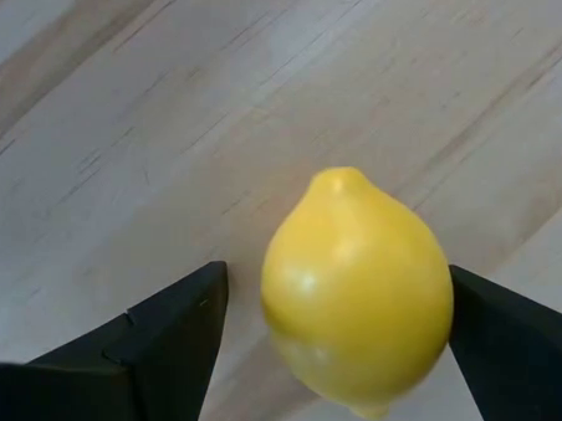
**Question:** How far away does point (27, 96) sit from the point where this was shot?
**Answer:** It's roughly 0.092 meters from the lens.

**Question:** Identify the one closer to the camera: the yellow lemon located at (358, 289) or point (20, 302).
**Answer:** The yellow lemon located at (358, 289), it seems.

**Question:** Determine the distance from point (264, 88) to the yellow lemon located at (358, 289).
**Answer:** 0.056 meters

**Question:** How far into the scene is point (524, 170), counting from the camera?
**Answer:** 0.121 meters from the camera.

